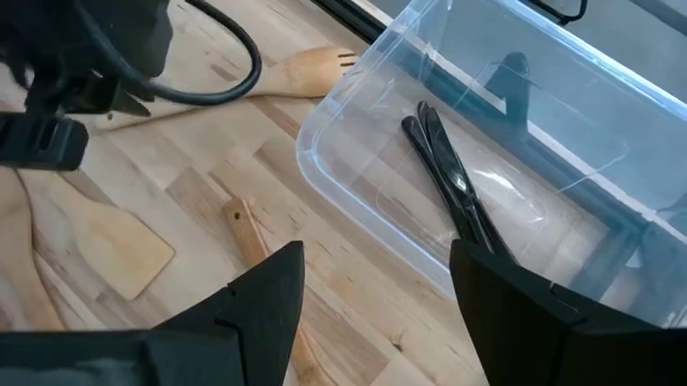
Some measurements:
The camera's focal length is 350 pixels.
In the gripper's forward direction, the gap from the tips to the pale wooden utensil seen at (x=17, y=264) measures 0.208 m.
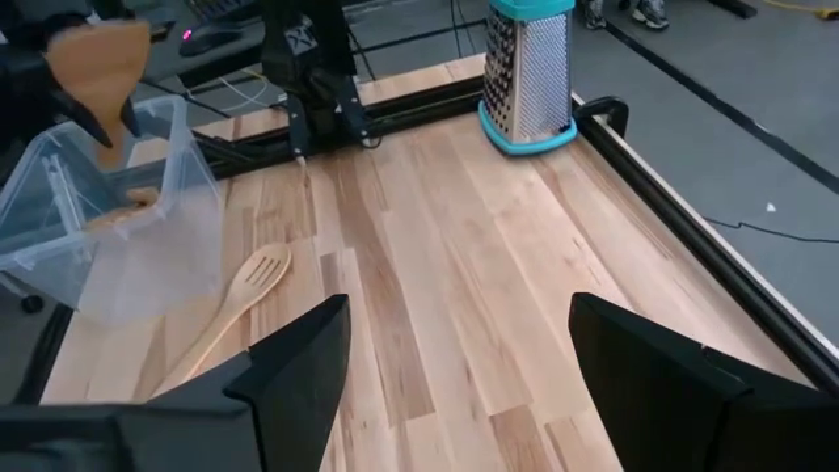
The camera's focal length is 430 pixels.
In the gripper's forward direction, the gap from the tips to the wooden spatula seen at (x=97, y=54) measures 0.271 m.
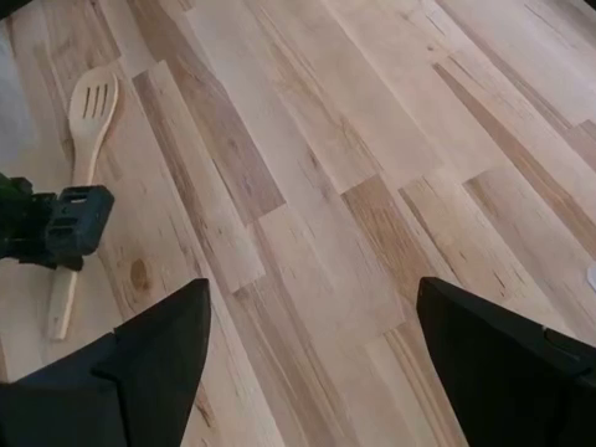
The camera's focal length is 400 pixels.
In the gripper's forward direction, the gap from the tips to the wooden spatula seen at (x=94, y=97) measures 0.385 m.
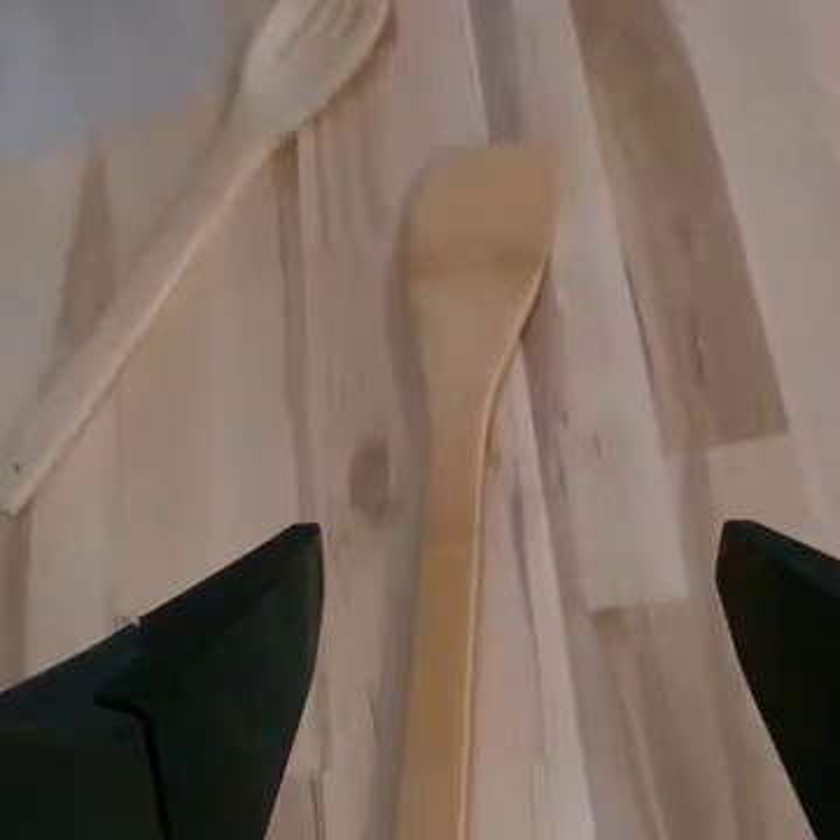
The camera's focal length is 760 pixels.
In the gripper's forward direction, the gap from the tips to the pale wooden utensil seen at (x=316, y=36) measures 0.307 m.
